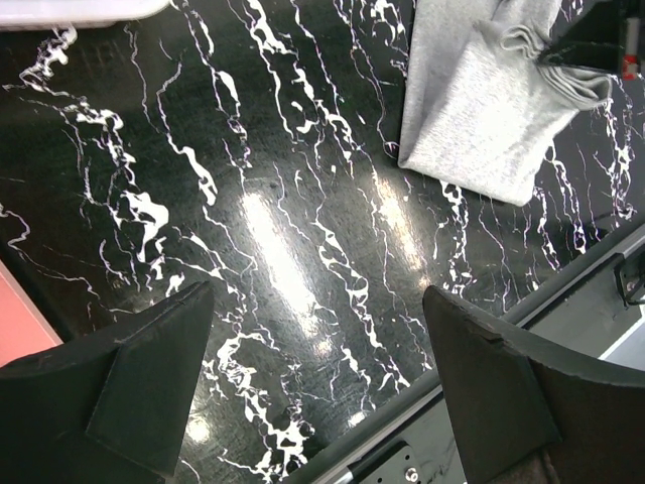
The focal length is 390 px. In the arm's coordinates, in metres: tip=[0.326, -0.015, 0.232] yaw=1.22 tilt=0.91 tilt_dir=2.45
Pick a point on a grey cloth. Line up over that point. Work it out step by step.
Grey cloth: pixel (485, 113)
Where the gripper would land: (222, 260)
Error right in the image ≈ 0.274 m
Error up in the image ≈ 0.160 m
Image right, in the arm's axes = (cos(yaw), sin(yaw)) = (cos(1.22), sin(1.22)) = (0.344, 0.939)
Image up, in the arm's axes = (-sin(yaw), cos(yaw)) = (-0.939, 0.344)
Move = error right × image right + error up × image up = 0.274 × (0.344, 0.939) + 0.160 × (-0.939, 0.344) = (-0.056, 0.312) m
Goal = tip + move = (0.326, -0.015) + (-0.056, 0.312) = (0.270, 0.297) m
Distance to move = √((-0.056)² + 0.312²) = 0.317 m
Already lined up (within 0.02 m)? 0.317 ≥ 0.02, so no
